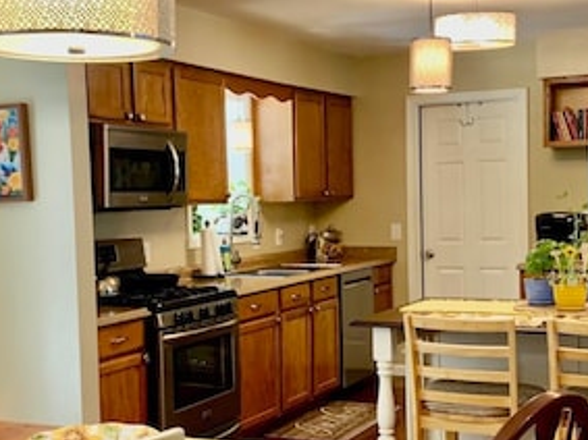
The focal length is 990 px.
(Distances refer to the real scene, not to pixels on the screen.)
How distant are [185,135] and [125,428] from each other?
3.06 meters

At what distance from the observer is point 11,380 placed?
4127 millimetres

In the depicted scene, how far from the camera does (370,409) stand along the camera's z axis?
5975 mm

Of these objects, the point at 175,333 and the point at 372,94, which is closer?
the point at 175,333

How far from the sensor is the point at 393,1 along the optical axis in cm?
526

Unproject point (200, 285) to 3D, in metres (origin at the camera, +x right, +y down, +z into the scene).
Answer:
(-0.50, 0.35, 5.31)

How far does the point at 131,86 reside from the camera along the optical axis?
4736mm

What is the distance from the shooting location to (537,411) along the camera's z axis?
1.47 m

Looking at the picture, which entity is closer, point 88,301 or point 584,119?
point 88,301

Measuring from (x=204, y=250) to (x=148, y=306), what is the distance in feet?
4.07

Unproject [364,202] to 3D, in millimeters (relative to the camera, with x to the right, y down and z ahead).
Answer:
(523, -127, 7331)

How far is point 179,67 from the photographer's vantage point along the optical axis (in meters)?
5.19

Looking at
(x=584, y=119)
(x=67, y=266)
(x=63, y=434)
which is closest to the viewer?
(x=63, y=434)

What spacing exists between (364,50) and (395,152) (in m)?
0.77

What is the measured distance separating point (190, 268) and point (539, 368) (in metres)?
2.60

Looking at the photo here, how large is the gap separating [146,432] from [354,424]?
3643 mm

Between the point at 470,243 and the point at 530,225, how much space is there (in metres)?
0.49

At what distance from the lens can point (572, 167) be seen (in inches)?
260

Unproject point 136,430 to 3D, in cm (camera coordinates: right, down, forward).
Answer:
(-35, 47, 217)

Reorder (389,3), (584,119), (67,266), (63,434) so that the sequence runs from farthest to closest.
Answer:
(584,119) > (389,3) > (67,266) > (63,434)

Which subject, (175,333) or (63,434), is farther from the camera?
(175,333)

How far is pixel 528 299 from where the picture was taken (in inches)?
150

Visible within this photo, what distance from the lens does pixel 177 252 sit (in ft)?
18.8
